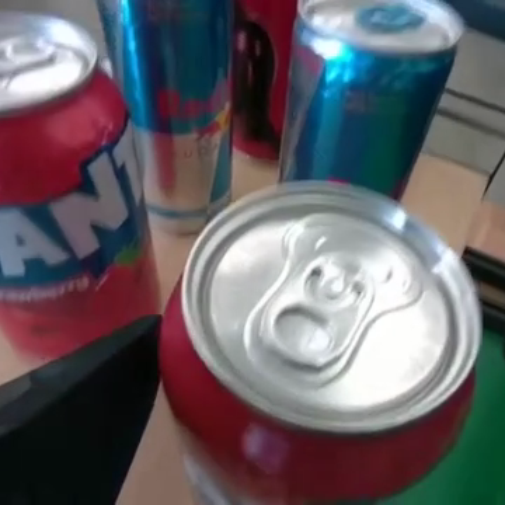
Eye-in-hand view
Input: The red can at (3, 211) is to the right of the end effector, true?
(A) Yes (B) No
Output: B
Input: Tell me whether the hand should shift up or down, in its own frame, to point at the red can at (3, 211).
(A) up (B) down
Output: A
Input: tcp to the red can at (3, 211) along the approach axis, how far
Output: 1.8 centimetres
